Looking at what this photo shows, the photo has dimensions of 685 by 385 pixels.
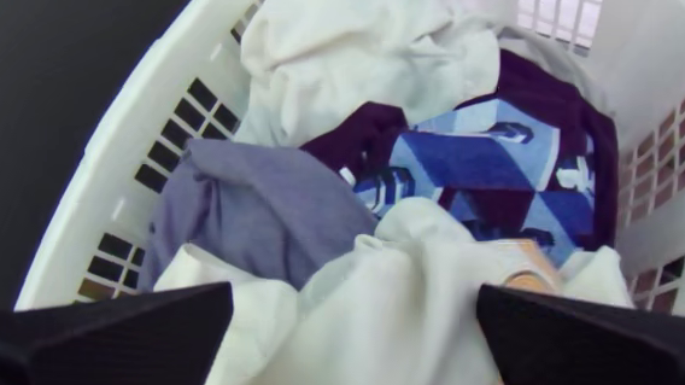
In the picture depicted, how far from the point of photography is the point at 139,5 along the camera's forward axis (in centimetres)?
77.3

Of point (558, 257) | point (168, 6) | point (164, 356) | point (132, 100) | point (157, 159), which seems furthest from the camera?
point (168, 6)

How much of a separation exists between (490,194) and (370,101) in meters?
0.11

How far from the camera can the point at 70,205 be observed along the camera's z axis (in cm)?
26.0

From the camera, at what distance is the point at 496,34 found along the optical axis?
13.48 inches

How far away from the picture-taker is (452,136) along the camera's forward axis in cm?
23.8

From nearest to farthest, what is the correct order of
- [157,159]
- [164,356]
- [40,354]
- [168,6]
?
[40,354]
[164,356]
[157,159]
[168,6]

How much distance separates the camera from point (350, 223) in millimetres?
233

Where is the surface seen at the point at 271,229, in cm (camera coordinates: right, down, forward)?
(-4.2, 2.2, 24.7)

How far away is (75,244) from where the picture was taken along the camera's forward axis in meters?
0.27

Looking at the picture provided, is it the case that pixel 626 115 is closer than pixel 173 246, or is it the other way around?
pixel 173 246

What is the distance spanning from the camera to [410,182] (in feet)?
0.77

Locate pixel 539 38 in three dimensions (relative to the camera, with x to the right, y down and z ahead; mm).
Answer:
(183, -144, 337)

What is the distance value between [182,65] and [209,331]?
0.27 metres

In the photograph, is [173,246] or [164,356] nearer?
[164,356]

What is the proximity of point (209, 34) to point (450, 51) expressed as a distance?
7.76 inches

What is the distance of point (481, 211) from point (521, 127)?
0.06 m

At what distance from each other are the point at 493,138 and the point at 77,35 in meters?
0.82

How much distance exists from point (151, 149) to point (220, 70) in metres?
0.09

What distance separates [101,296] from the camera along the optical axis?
0.966 ft

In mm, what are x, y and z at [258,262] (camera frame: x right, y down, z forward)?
(-51, 42, 246)

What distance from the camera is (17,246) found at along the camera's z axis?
0.70m

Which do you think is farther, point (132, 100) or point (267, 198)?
point (132, 100)
